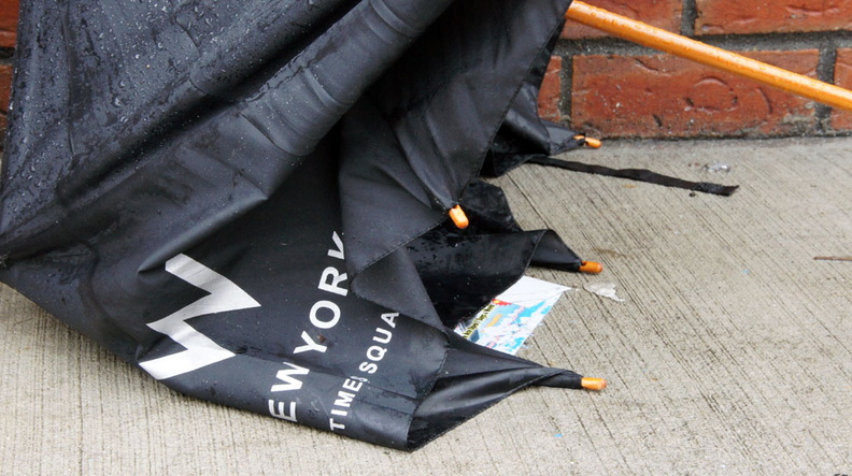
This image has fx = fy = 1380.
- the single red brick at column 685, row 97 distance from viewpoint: 1114 mm
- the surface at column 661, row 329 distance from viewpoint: 902 mm
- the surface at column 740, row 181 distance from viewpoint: 1070 mm
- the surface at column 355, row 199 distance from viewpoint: 818 mm
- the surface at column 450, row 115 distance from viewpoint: 803 mm
